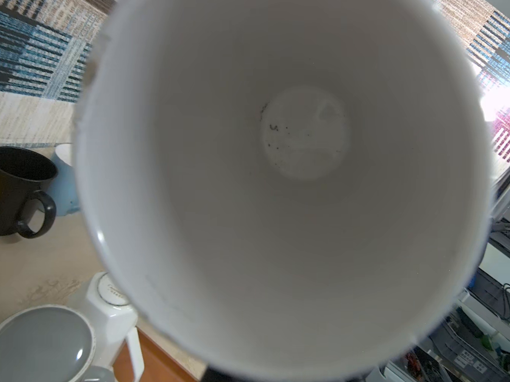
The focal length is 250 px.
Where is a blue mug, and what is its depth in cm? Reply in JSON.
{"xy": [61, 190], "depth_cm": 43.4}
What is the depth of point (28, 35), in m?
0.466
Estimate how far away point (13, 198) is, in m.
0.362
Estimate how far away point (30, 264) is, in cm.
36.9
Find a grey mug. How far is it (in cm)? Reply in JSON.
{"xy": [36, 352], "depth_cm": 20.4}
